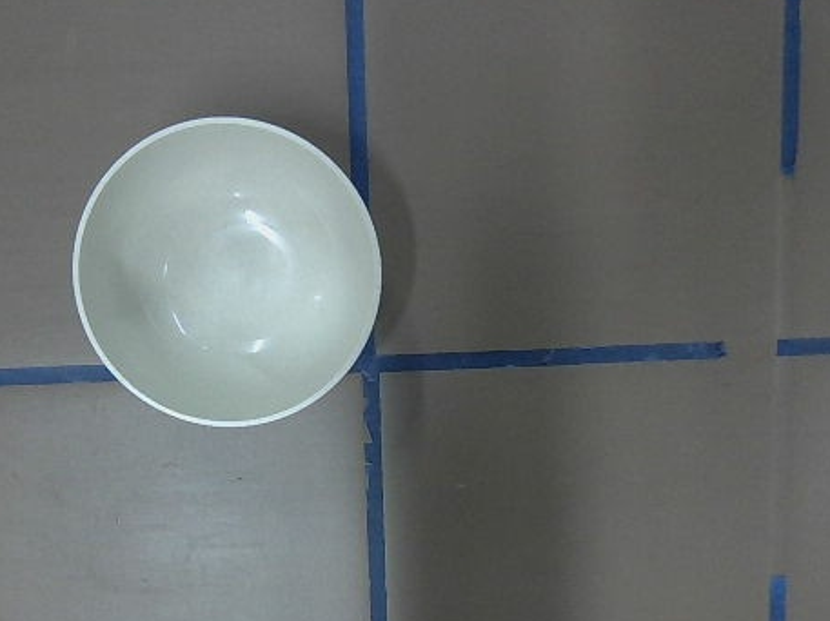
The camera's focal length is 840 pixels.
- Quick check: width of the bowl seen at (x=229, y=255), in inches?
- Approximately 5.9 in.
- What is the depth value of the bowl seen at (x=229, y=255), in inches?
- Approximately 18.7 in.
